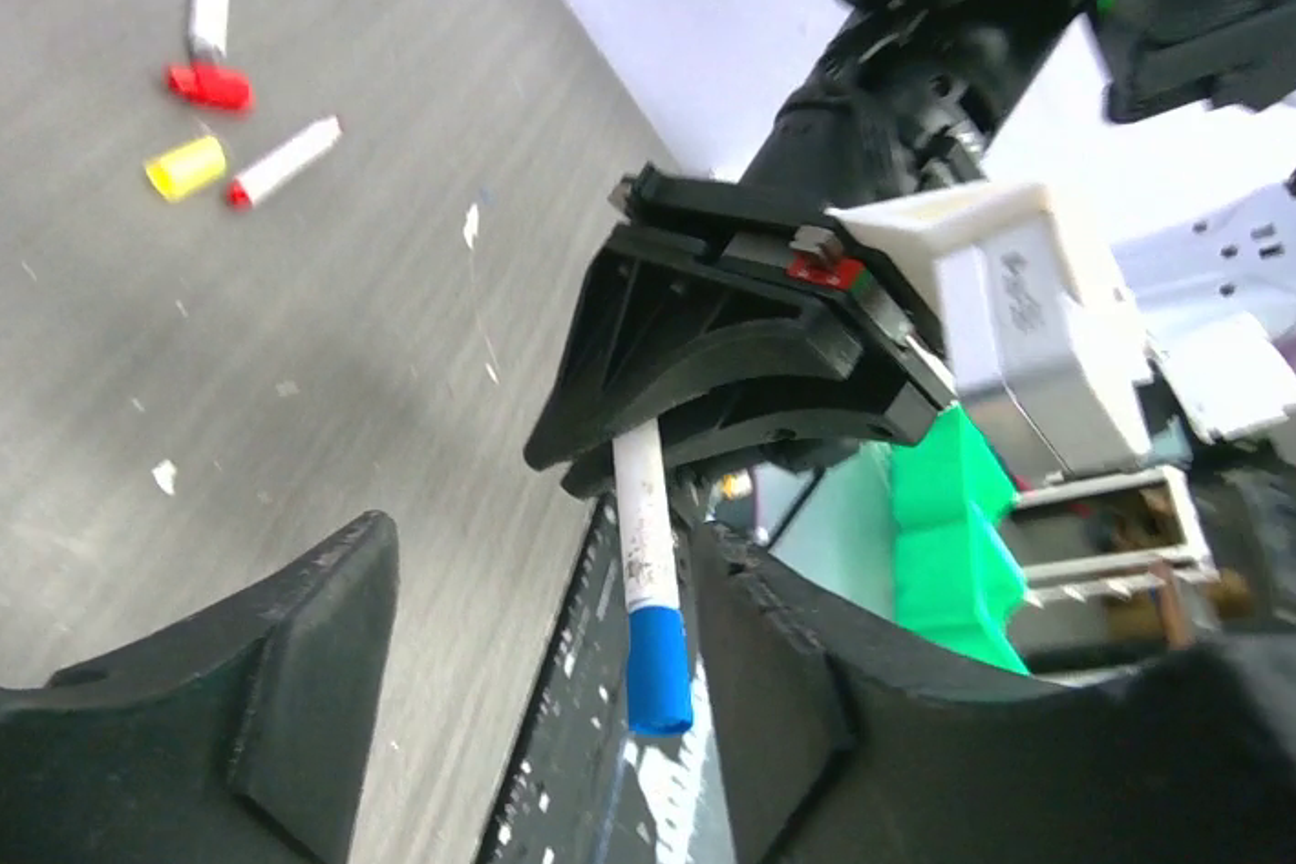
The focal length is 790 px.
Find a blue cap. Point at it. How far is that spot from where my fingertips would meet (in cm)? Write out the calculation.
Where the fingertips would meet: pixel (542, 531), depth ≈ 14.9 cm
Blue cap: pixel (660, 709), depth ≈ 19.8 cm
Forward = object depth − fingertip depth = 19.8 − 14.9 = 4.9 cm
Right of the fingertips ≈ 2.9 cm
Down from the fingertips ≈ 5.1 cm
Total distance = √(forward² + right² + down²) = √(4.9² + 2.9² + 5.1²) = 7.6 cm
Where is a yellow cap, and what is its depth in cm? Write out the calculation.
Location: (181, 170)
Edge pixels: (154, 185), (221, 151)
Span in pixels = √((221 − 154)² + (185 − 151)²) = 75 px
Physical span ≈ 3.1 cm
Depth = focal length × physical span ÷ span in pixels = 790 × 3.1 ÷ 75 = 32.7 cm
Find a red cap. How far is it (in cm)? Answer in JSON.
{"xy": [214, 88], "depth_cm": 32.8}
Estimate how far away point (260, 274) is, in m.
0.332
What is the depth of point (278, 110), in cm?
36.6
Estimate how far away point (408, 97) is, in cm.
43.9
